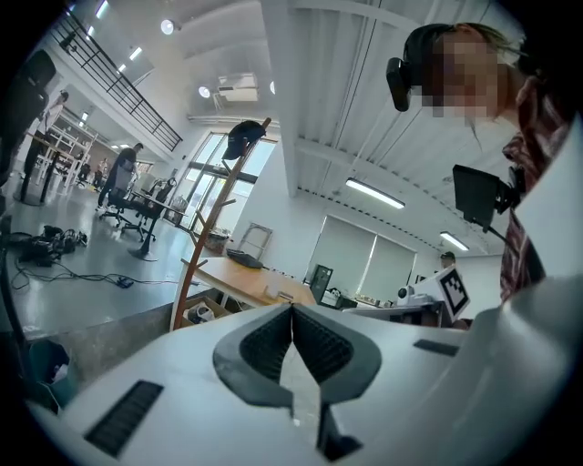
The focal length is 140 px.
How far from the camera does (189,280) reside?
21.23 inches

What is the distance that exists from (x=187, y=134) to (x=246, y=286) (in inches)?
304.52

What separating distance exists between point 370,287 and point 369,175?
10.442 ft

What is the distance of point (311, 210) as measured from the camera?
3955mm

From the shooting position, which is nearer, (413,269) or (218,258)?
(218,258)

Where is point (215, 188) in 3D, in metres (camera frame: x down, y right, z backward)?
(-1.750, -2.800, -4.632)

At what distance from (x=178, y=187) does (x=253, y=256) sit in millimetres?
4640

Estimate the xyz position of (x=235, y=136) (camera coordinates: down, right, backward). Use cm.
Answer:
(-48.6, -27.0, -56.6)

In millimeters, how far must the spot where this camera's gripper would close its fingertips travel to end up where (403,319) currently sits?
133

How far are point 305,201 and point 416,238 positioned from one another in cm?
389.2

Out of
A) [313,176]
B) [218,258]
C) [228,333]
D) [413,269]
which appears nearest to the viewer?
[228,333]

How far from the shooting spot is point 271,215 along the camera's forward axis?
156.95 inches

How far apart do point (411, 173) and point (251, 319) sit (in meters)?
2.788

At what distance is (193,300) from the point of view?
1.095 meters

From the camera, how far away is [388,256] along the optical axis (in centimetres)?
371.7

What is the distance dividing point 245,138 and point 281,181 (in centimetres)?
378.5

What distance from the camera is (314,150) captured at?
6.667 ft

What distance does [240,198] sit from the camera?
4.503 meters

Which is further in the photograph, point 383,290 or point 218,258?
point 383,290

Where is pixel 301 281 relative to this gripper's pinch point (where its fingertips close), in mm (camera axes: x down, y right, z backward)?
(1219, 311, -3541)

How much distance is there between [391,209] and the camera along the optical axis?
2953mm

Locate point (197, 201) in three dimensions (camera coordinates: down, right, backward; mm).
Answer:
(-1292, -3536, -4571)

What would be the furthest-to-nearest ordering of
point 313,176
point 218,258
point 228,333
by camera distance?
point 313,176 > point 218,258 > point 228,333

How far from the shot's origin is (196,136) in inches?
183.53

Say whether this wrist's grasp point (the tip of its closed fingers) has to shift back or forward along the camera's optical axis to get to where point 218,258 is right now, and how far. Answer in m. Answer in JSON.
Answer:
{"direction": "forward", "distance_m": 1.127}

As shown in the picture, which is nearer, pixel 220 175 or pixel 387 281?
pixel 387 281

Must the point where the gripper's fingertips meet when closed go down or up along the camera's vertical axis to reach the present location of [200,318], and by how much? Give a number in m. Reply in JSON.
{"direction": "down", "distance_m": 0.739}
